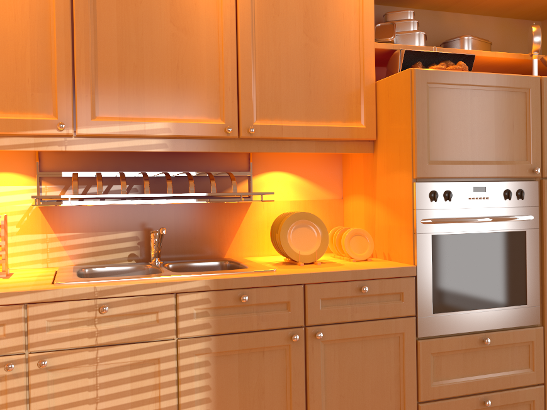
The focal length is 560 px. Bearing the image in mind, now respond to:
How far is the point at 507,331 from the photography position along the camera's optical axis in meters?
2.24

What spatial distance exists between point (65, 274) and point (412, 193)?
1293 mm

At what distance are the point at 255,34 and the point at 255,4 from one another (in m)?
0.12

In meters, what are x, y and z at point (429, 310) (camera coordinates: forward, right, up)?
(2.12, 0.59, -0.40)

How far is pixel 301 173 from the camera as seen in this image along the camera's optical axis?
2.59 metres

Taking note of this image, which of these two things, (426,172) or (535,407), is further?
(535,407)

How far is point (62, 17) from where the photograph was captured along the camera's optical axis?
193 centimetres

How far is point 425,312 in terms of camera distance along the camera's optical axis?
83.2 inches

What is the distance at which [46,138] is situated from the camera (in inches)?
76.5

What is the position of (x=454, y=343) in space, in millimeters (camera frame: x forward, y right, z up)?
(2152, 693, -531)

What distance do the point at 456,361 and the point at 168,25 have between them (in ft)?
5.51

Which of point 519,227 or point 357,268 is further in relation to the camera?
point 519,227

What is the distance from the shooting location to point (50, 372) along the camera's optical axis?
5.50ft

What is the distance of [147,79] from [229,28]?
374 mm

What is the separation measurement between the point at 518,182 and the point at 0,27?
2.01 meters

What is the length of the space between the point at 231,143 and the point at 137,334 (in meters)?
0.82

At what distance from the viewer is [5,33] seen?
1877 millimetres

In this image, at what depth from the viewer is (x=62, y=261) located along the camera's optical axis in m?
2.24

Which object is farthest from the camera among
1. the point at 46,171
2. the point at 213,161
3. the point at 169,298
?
the point at 213,161

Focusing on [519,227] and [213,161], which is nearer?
[519,227]

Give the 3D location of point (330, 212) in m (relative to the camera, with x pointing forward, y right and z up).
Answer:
(2.63, 0.27, -0.04)

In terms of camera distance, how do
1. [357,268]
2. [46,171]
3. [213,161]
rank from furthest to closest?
[213,161], [46,171], [357,268]

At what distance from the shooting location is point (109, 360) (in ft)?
5.67
